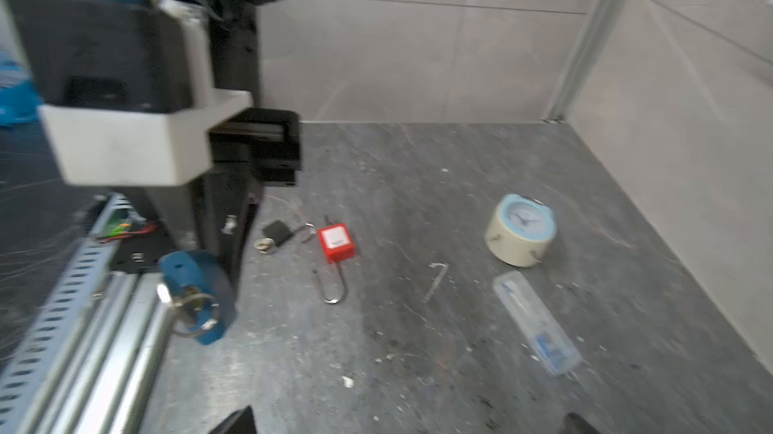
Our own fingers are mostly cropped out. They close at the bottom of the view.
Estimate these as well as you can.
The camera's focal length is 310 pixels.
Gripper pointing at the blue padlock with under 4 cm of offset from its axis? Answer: Nope.
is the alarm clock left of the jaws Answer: Nope.
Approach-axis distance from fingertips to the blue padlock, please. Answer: 5.1 cm.
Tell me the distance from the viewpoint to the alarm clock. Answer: 41.5 cm.
